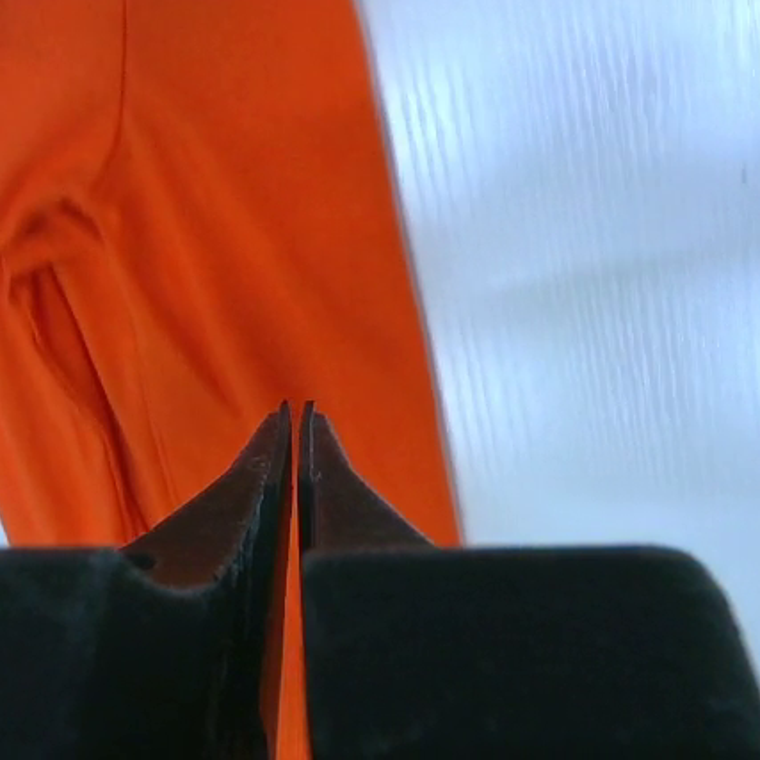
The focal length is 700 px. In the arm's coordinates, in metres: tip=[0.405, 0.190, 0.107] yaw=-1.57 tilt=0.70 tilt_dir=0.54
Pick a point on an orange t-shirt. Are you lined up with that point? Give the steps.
Orange t-shirt: at (109, 105)
Where the gripper would land, going straight down: (410, 328)
Gap right in the picture ≈ -0.103 m
Gap up in the picture ≈ 0.070 m
Picture right, in the arm's axes = (cos(yaw), sin(yaw)) = (cos(-1.57), sin(-1.57)) = (0.001, -1.000)
Picture up, in the arm's axes = (-sin(yaw), cos(yaw)) = (1.000, 0.001)
Move = gap right * picture right + gap up * picture up = -0.103 * (0.001, -1.000) + 0.070 * (1.000, 0.001) = (0.070, 0.103) m
Target = tip + move = (0.405, 0.190) + (0.070, 0.103) = (0.475, 0.293) m
Distance to move = sqrt(0.070^2 + 0.103^2) = 0.125 m
Lined up (within 0.02 m)? 0.125 >= 0.02, so no
